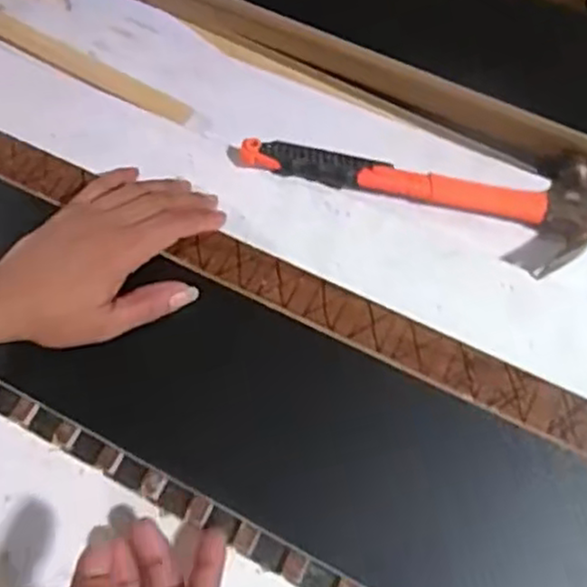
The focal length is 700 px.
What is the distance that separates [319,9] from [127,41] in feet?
0.555

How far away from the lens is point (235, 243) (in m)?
0.470

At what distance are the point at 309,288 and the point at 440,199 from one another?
0.117 metres

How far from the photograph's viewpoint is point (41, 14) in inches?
23.28

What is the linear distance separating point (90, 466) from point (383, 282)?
0.214m

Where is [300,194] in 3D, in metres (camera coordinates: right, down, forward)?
(0.006, -0.073, 0.500)

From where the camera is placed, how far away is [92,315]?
42.8 cm

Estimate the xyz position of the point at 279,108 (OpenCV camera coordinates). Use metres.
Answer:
(-0.011, -0.146, 0.533)

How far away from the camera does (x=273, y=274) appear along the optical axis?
0.461 m

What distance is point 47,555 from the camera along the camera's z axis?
0.443 m

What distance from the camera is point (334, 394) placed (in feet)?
1.532

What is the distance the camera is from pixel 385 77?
1.715ft

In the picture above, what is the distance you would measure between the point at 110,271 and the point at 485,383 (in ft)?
0.766

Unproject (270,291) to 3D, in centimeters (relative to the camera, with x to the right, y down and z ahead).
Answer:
(-1.4, -0.4, 45.6)

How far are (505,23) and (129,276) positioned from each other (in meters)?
0.374

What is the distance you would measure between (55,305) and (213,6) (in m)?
0.289

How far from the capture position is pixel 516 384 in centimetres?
42.8

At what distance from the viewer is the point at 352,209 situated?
19.44 inches
